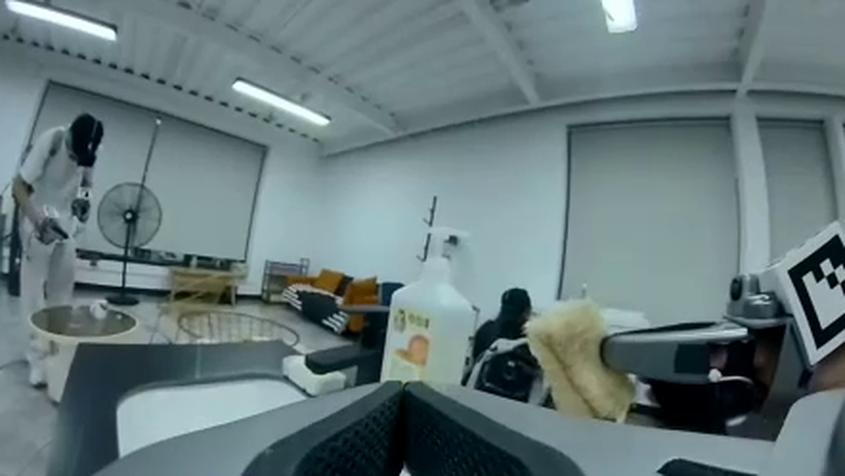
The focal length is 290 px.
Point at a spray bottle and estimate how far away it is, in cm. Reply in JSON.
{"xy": [433, 320], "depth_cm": 32.6}
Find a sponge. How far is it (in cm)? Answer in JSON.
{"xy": [564, 335], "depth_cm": 19.0}
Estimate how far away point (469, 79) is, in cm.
275.1
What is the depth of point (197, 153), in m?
3.722
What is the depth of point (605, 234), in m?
2.360
